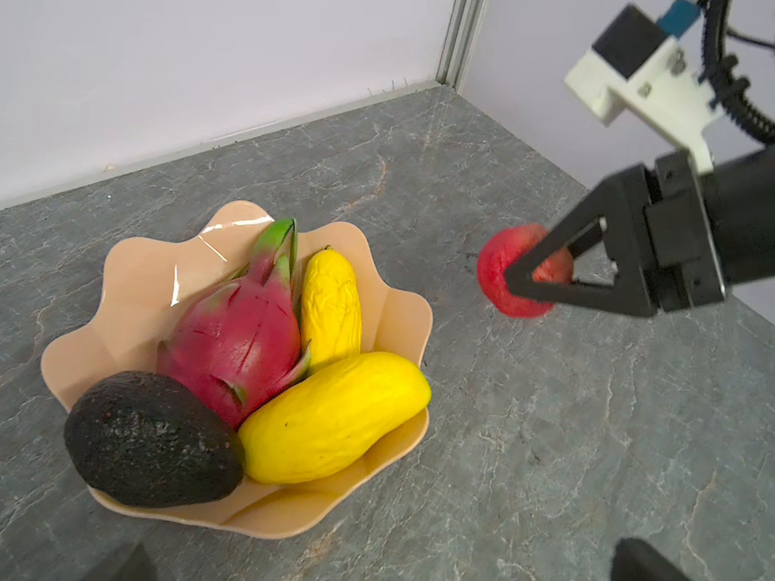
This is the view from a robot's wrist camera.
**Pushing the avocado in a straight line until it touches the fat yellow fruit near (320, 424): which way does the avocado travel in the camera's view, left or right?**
right

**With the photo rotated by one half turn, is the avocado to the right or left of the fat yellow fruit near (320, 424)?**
right

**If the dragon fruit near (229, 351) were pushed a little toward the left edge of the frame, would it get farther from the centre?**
yes

